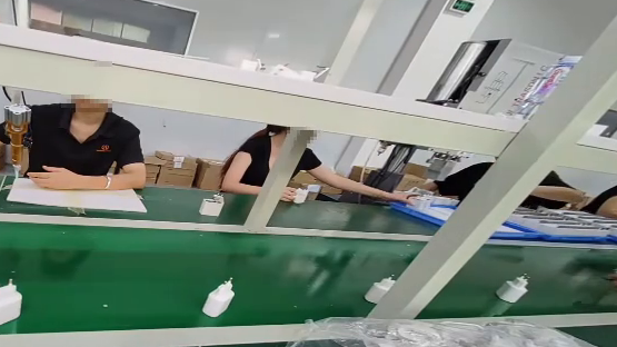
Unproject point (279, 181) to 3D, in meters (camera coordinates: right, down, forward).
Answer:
(-0.066, 0.026, 0.978)

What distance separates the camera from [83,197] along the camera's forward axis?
86.0cm

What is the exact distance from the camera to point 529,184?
639mm

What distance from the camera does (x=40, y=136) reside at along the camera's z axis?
104.1 cm

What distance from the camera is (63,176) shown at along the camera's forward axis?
888 millimetres

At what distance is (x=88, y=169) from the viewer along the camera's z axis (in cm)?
112.5

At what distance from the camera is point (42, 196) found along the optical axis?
0.774 meters

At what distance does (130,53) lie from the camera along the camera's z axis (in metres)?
0.283

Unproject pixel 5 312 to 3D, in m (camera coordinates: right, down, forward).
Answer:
(-0.367, 0.238, 0.334)

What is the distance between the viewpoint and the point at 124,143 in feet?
3.800

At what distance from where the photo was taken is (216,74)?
0.327m
